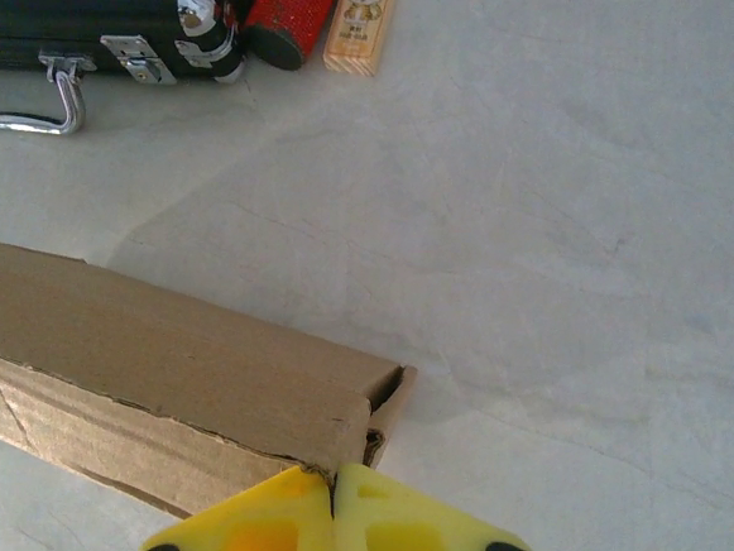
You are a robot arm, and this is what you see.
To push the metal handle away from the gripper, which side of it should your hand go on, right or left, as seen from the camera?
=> Right
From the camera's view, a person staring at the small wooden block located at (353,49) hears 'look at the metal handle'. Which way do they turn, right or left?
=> Left
